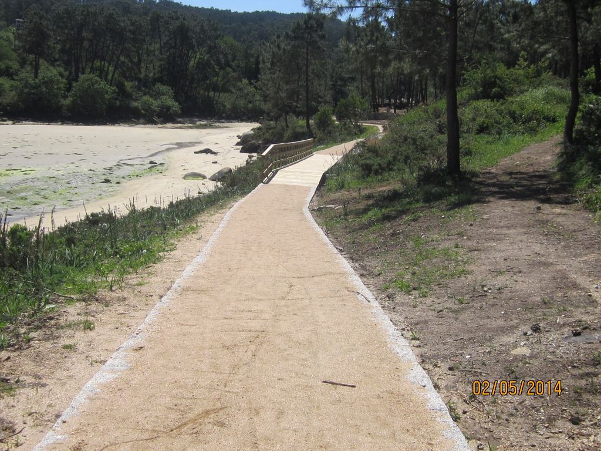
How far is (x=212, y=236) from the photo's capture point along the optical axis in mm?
10539

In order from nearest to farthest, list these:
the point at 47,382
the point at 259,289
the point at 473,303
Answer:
the point at 47,382, the point at 473,303, the point at 259,289

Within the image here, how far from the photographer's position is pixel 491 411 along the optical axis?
4.07m

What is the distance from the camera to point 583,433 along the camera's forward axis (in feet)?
11.8

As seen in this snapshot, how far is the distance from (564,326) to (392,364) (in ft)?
5.37

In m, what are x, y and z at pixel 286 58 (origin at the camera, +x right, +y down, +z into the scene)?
(-1.25, -14.57, 47.31)

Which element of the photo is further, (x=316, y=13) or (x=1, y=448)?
(x=316, y=13)

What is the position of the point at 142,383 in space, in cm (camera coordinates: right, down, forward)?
(-131, 131, 450)

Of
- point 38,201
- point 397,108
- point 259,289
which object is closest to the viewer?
point 259,289

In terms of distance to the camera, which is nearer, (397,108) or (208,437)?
(208,437)

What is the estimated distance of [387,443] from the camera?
12.2ft

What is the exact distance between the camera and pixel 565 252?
6.94 metres

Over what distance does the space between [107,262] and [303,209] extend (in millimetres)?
6510

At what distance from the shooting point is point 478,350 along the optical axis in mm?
4992

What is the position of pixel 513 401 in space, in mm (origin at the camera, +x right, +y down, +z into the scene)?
(1620, 1339, 4129)

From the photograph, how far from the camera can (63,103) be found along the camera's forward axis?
70.4m

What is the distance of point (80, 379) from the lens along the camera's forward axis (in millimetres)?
4688

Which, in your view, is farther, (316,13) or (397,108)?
(397,108)

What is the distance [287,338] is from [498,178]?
30.9 feet

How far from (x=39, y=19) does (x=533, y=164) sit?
77706 millimetres

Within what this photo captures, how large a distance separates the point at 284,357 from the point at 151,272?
389cm

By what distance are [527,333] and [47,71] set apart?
83208 mm

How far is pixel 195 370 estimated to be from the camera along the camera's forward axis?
4.78m
